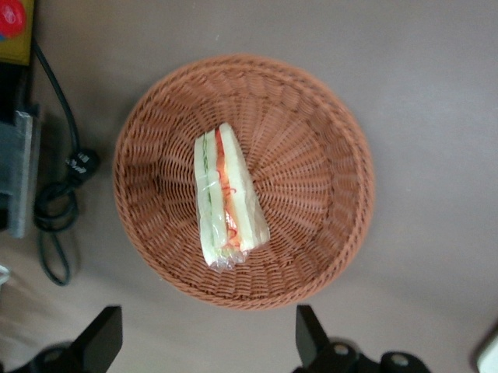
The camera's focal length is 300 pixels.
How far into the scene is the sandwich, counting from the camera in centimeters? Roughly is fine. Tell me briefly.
About 29 centimetres from the camera.
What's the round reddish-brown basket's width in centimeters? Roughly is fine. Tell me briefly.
About 29 centimetres across.
